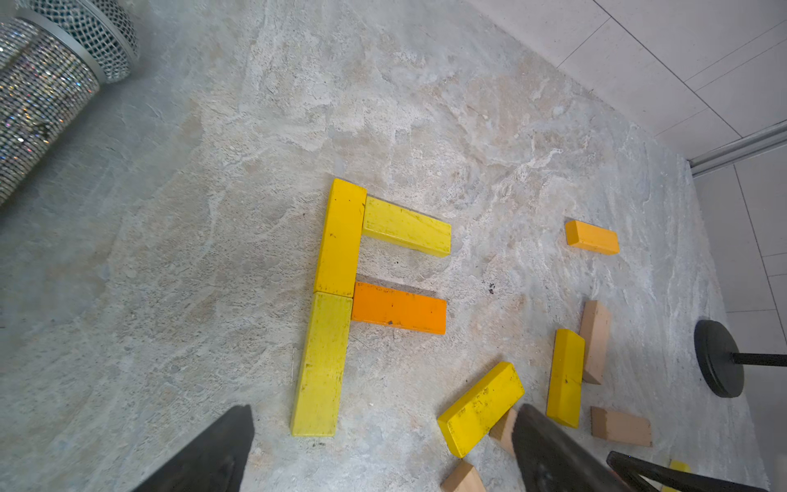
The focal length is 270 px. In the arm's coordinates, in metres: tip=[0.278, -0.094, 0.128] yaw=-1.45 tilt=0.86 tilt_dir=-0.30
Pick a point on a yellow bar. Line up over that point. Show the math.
Yellow bar: pixel (315, 414)
Where the gripper would land: (318, 382)
Gap right in the image ≈ 0.000 m
Gap up in the image ≈ -0.017 m
Image right, in the arm's axes = (cos(yaw), sin(yaw)) = (cos(-1.45), sin(-1.45)) = (0.121, -0.993)
Image up, in the arm's axes = (-sin(yaw), cos(yaw)) = (0.993, 0.121)
Move = gap right · image right + gap up · image up = 0.000 · (0.121, -0.993) + (-0.017) · (0.993, 0.121) = (-0.017, -0.002) m
Goal = tip + move = (0.278, -0.094) + (-0.017, -0.002) = (0.261, -0.096) m
Distance to move = √((-0.017)² + (-0.002)²) = 0.017 m
Lined up before the move (within 0.02 m)? 0.017 < 0.02, so yes
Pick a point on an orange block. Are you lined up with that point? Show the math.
Orange block: pixel (381, 306)
Where the gripper would land: (318, 382)
Gap right in the image ≈ 0.045 m
Gap up in the image ≈ 0.049 m
Image right, in the arm's axes = (cos(yaw), sin(yaw)) = (cos(-1.45), sin(-1.45)) = (0.121, -0.993)
Image up, in the arm's axes = (-sin(yaw), cos(yaw)) = (0.993, 0.121)
Move = gap right · image right + gap up · image up = 0.045 · (0.121, -0.993) + 0.049 · (0.993, 0.121) = (0.054, -0.039) m
Goal = tip + move = (0.278, -0.094) + (0.054, -0.039) = (0.332, -0.133) m
Distance to move = √(0.054² + (-0.039)²) = 0.067 m
Lined up (within 0.02 m)? 0.067 ≥ 0.02, so no
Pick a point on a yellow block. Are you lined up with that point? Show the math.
Yellow block: pixel (465, 422)
Where the gripper would land: (318, 382)
Gap right in the image ≈ 0.121 m
Gap up in the image ≈ -0.034 m
Image right, in the arm's axes = (cos(yaw), sin(yaw)) = (cos(-1.45), sin(-1.45)) = (0.121, -0.993)
Image up, in the arm's axes = (-sin(yaw), cos(yaw)) = (0.993, 0.121)
Move = gap right · image right + gap up · image up = 0.121 · (0.121, -0.993) + (-0.034) · (0.993, 0.121) = (-0.019, -0.124) m
Goal = tip + move = (0.278, -0.094) + (-0.019, -0.124) = (0.259, -0.218) m
Distance to move = √((-0.019)² + (-0.124)²) = 0.125 m
Lined up (within 0.02 m)? 0.125 ≥ 0.02, so no
